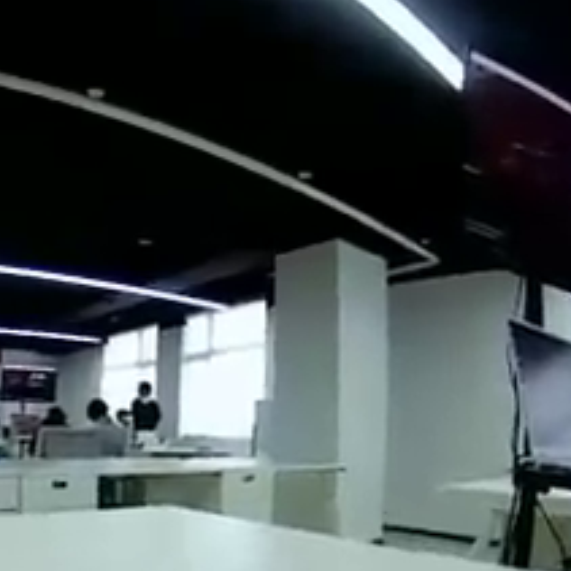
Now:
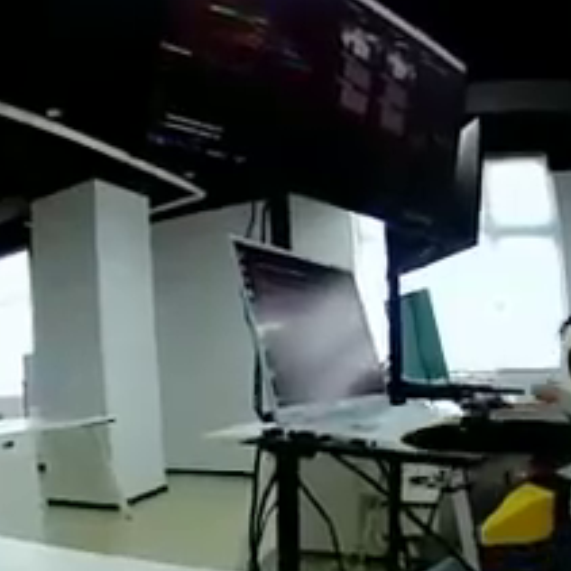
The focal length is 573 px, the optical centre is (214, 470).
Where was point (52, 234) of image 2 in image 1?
[294, 287]
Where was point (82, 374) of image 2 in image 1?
[315, 423]
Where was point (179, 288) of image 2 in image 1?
[411, 350]
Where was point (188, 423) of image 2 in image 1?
[408, 481]
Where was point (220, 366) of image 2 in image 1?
[445, 428]
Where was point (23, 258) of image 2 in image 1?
[261, 307]
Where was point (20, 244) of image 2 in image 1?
[259, 294]
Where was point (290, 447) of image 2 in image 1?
[539, 478]
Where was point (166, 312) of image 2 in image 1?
[397, 373]
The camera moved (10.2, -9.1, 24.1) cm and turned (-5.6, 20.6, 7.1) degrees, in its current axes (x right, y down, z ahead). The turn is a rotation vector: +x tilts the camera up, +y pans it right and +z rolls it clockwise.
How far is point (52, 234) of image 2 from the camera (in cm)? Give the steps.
In image 1: (294, 287)
Lens distortion: too large to triangulate
Depth ≈ 408.7 cm
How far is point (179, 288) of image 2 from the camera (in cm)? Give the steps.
In image 1: (411, 350)
Lens distortion: too large to triangulate
Depth ≈ 497.5 cm
